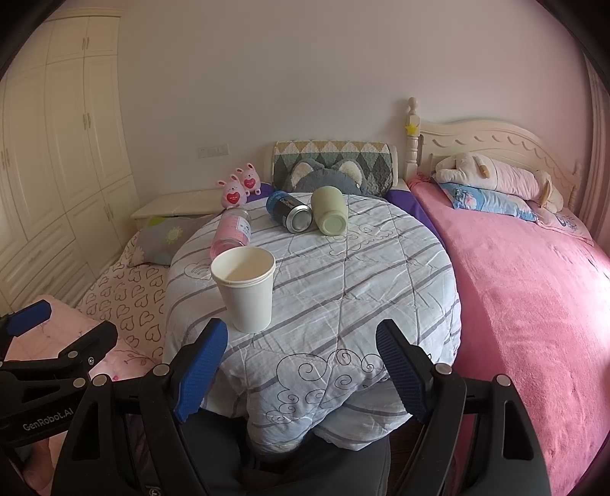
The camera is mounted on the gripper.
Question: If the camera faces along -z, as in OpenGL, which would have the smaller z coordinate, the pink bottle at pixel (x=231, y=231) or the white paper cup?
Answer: the pink bottle

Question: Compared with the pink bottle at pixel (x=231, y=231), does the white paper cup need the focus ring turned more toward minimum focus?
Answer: yes

